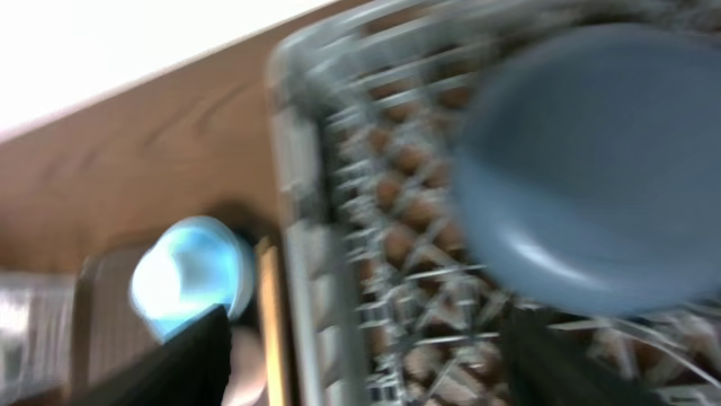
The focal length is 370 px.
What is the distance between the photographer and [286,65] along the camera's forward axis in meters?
0.312

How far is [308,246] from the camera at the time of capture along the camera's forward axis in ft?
0.921

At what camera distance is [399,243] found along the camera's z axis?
0.339 meters

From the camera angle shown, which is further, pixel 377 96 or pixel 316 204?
pixel 377 96

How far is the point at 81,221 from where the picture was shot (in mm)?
505

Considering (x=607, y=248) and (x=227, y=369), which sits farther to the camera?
(x=607, y=248)

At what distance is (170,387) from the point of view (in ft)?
0.225

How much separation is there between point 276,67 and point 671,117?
276 millimetres

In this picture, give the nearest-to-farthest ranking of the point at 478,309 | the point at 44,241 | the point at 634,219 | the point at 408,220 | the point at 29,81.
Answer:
the point at 634,219, the point at 478,309, the point at 408,220, the point at 29,81, the point at 44,241

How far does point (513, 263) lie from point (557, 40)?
0.146m

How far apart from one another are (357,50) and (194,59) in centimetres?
26.6

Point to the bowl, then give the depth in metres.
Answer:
(596, 169), 0.215 metres

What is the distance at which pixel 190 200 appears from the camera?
17.50 inches

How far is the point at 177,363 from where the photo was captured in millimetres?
70

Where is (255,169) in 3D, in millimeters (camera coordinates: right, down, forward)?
(-117, -36, 419)

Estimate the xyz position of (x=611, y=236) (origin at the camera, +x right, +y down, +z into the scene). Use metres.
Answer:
(0.148, 0.020, 0.211)

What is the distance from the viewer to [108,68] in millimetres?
468

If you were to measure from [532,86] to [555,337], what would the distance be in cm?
20.1
